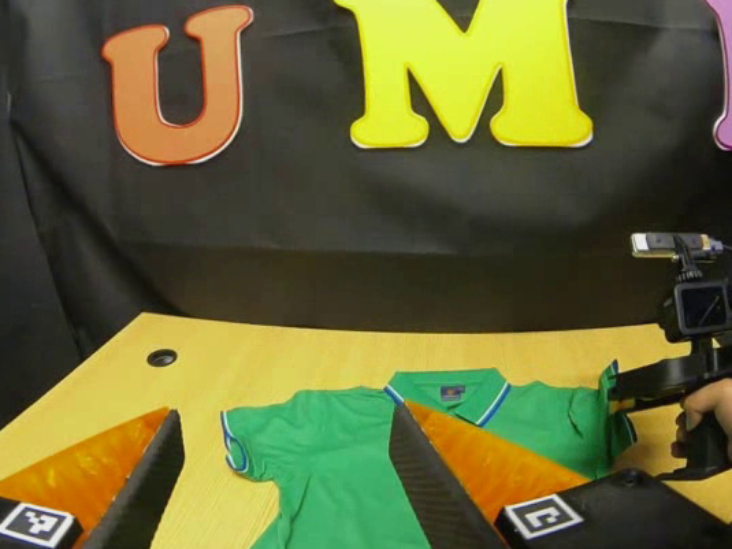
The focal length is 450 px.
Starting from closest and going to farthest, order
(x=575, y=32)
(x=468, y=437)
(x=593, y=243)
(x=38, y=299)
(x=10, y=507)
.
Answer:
(x=10, y=507)
(x=468, y=437)
(x=575, y=32)
(x=593, y=243)
(x=38, y=299)

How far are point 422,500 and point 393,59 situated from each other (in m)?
0.584

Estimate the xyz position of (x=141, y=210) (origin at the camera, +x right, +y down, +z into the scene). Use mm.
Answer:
(-396, -125, 694)

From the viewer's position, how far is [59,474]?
8.5cm

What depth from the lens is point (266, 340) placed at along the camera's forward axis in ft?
2.346

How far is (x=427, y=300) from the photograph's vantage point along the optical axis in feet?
2.272

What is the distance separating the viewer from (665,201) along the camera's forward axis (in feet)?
1.767

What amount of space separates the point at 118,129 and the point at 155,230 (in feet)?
0.731

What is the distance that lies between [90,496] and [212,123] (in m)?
0.659

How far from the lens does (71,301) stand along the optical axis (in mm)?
808

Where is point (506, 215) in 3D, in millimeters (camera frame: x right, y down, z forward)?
(203, -90, 596)

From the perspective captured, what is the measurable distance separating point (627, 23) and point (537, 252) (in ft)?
1.374

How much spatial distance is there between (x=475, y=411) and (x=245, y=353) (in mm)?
370

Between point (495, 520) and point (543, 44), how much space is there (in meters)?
0.615

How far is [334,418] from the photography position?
0.541 metres

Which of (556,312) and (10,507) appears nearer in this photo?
(10,507)

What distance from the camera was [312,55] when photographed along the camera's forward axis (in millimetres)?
557

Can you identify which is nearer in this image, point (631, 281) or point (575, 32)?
point (575, 32)

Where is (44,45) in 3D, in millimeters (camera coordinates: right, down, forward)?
(-612, -502, 567)

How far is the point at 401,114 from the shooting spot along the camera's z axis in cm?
56.6

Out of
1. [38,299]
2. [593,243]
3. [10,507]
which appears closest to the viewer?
[10,507]

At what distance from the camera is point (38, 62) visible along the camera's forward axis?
0.579 m
